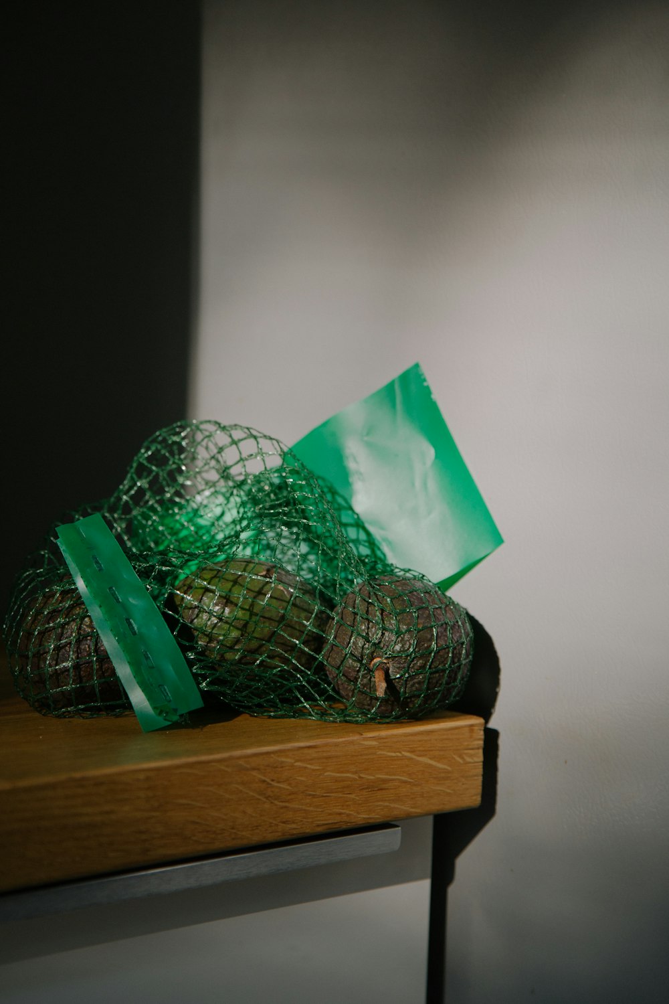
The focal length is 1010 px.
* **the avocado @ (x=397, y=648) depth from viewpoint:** 402 millimeters
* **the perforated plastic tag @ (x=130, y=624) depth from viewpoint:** 403 millimeters
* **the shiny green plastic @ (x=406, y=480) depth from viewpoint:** 507 millimeters
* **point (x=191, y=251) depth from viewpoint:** 588 millimeters
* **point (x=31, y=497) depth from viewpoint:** 623 millimeters
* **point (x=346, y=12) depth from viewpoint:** 520 millimeters
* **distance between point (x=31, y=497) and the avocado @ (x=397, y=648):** 313 millimeters
